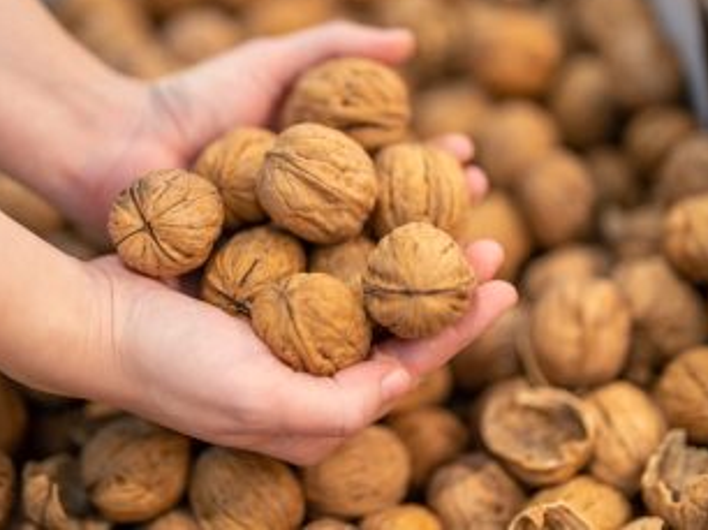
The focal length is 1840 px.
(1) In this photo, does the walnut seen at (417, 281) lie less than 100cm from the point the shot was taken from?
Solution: Yes
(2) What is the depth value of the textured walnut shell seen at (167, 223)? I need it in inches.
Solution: 22.3in
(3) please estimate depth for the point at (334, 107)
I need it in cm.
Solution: 61.3cm
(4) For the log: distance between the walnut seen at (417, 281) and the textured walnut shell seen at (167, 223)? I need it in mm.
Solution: 80mm
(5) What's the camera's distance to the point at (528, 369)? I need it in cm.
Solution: 62.3cm
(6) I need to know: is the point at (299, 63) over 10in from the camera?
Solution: Yes
